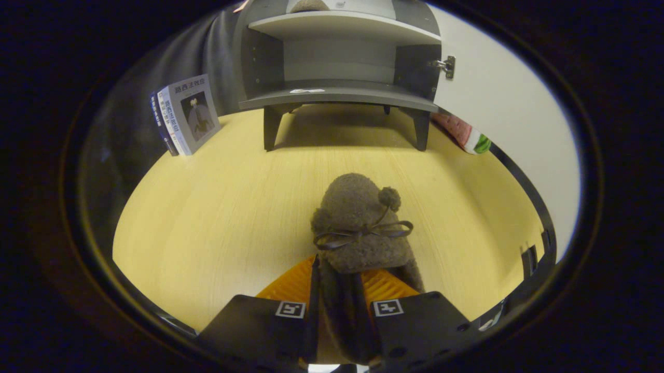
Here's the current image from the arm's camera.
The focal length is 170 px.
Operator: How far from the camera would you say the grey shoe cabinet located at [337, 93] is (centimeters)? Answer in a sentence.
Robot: I'd estimate 22.6 centimetres.
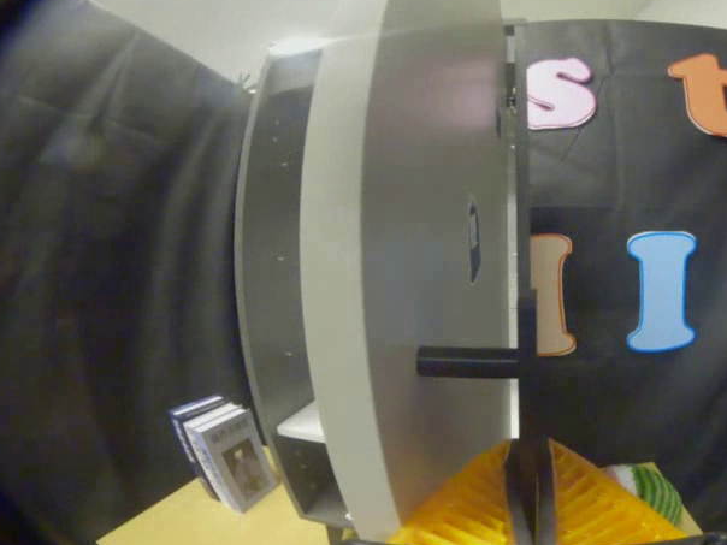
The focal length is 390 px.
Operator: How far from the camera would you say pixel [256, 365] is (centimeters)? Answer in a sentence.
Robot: I'd estimate 54.7 centimetres.
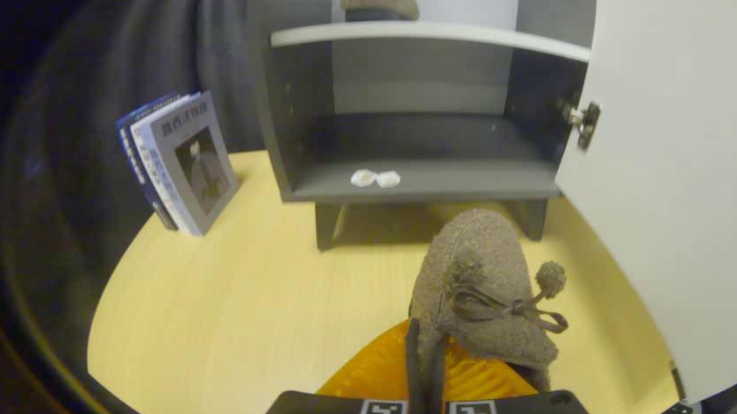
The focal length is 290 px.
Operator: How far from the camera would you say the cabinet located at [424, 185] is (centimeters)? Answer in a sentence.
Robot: I'd estimate 33.2 centimetres.
